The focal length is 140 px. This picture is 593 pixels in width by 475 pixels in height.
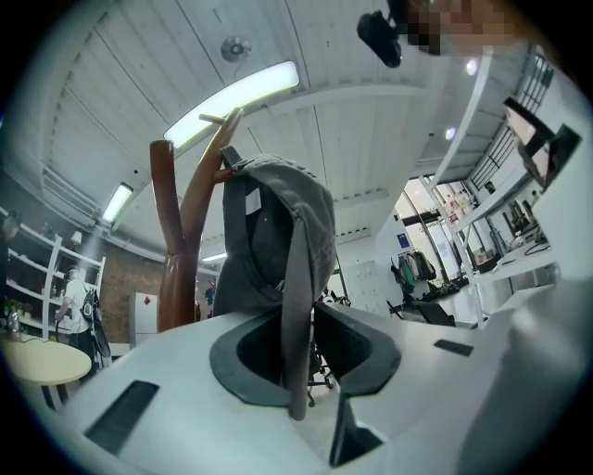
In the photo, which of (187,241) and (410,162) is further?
(410,162)

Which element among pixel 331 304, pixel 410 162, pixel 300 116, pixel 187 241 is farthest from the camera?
pixel 410 162

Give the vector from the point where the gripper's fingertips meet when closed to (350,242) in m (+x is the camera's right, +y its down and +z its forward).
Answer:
(1.520, 0.104, 3.783)

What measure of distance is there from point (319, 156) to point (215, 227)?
2.416 m

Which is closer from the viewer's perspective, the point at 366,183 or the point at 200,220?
the point at 200,220

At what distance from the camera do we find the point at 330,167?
1.841 m

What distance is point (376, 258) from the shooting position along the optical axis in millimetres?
3545

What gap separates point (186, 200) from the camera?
12.7 cm

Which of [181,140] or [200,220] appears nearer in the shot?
[200,220]

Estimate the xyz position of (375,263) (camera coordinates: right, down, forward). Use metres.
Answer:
(2.036, 0.701, 3.349)

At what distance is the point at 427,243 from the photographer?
11.204ft

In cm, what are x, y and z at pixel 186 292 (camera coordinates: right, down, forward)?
(-10.5, 5.3, 10.6)

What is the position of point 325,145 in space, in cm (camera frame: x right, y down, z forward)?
(34.0, -112.7, 151.4)

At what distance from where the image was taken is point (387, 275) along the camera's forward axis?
3.304m

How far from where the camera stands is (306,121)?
1216 mm

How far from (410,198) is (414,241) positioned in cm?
151.4

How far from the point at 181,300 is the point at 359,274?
3.756m

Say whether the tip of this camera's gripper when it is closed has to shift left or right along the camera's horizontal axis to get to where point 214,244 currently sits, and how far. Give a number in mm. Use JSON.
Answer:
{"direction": "left", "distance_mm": 1963}

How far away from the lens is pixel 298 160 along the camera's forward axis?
1.666 meters

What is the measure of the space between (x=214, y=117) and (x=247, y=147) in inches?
56.04

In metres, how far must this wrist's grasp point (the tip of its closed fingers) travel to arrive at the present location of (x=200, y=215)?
0.138

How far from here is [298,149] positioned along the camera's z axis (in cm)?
153.2

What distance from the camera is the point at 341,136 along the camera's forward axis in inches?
55.97

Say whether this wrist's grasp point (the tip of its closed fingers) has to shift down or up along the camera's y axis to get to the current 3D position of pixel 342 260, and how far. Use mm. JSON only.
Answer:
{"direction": "down", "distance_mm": 584}

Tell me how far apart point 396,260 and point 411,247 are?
2.330 ft

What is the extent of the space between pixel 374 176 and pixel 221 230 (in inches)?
124.80

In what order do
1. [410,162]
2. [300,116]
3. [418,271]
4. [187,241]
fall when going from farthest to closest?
[418,271]
[410,162]
[300,116]
[187,241]
